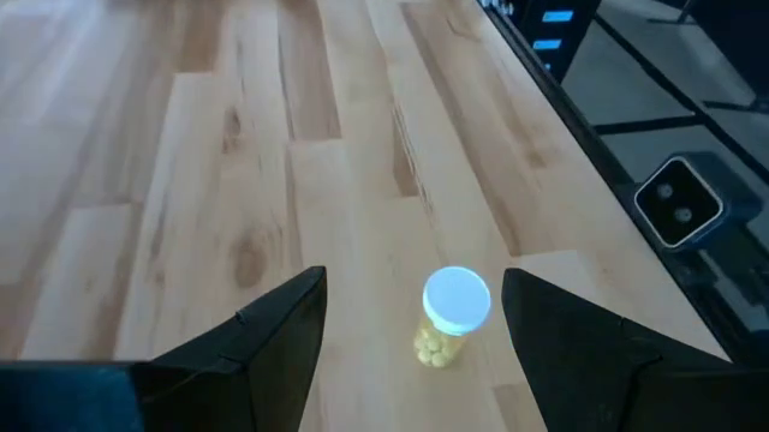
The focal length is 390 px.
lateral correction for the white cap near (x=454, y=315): right 1.6 cm
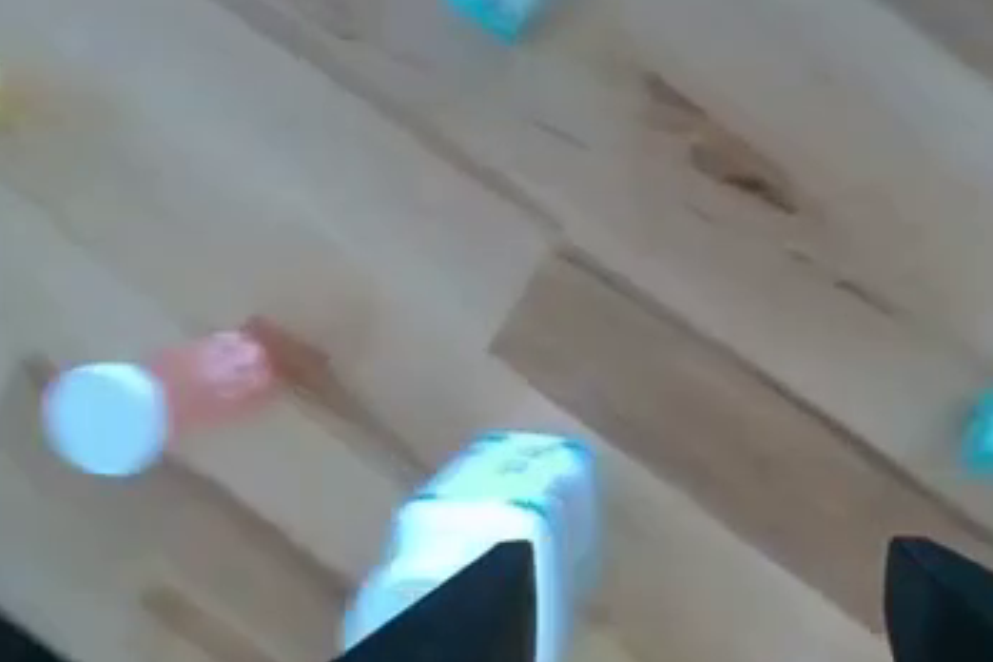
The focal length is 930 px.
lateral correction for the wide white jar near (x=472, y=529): left 4.7 cm
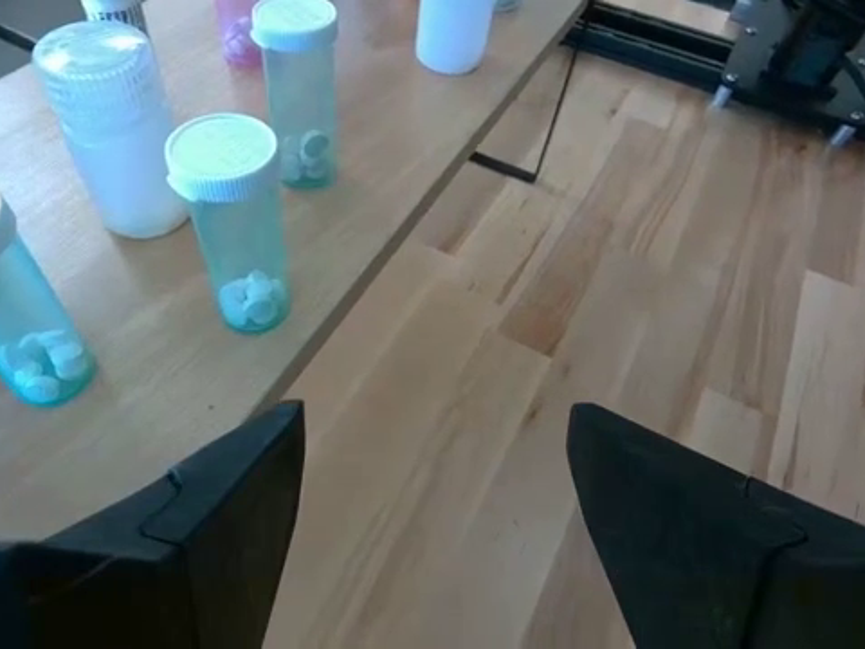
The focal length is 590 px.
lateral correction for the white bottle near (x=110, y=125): left 9.0 cm
